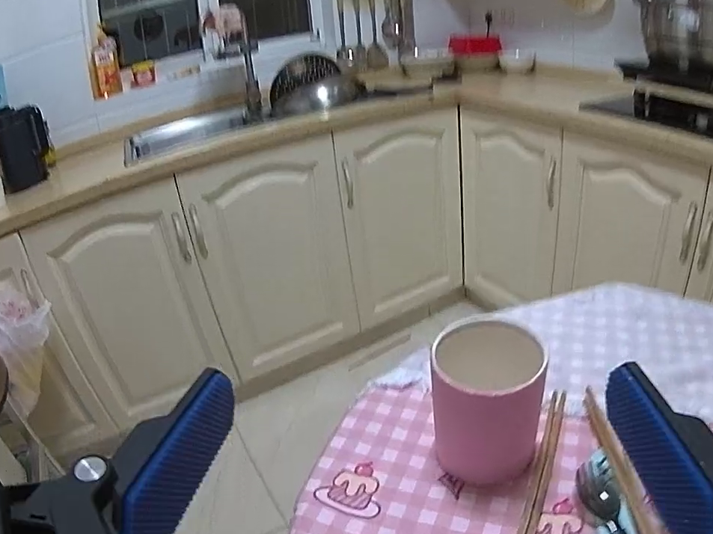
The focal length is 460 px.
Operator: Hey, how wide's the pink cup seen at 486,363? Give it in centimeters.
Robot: Around 7.4 centimeters across.
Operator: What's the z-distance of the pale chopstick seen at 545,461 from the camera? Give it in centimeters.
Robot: About 33.1 centimeters.
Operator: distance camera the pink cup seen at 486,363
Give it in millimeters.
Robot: That's 341 millimeters.
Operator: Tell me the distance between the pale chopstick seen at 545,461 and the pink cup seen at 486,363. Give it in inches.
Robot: roughly 3.9 inches
